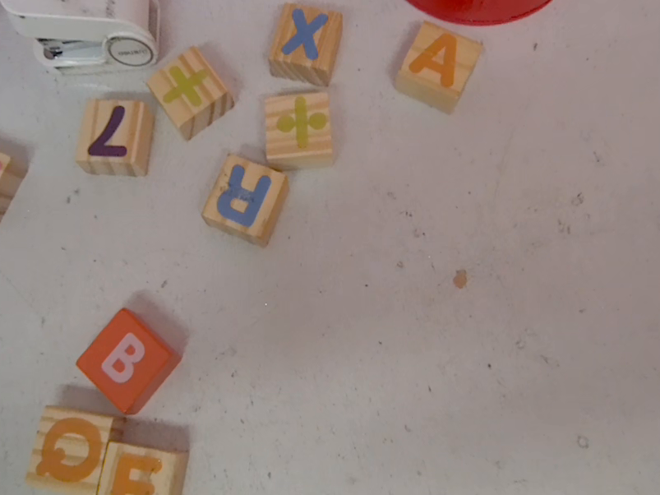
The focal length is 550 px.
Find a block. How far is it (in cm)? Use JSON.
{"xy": [438, 64], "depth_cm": 25.8}
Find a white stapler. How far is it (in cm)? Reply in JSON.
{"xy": [88, 20], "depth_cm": 25.3}
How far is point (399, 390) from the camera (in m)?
0.235
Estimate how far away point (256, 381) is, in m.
0.240
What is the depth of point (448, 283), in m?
0.245
